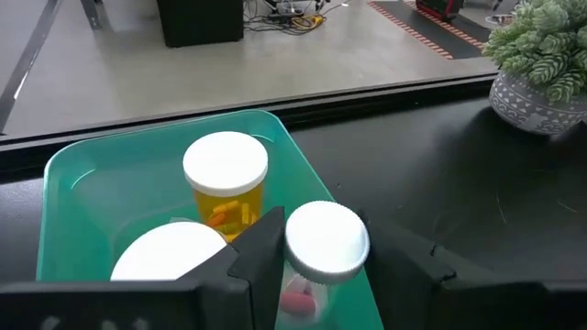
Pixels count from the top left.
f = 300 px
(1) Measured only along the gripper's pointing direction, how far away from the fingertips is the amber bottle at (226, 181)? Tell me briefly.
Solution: 4.1 cm more.
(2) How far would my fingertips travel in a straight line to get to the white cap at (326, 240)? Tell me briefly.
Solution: Close to 2.1 cm.
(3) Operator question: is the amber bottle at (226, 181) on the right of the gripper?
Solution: no
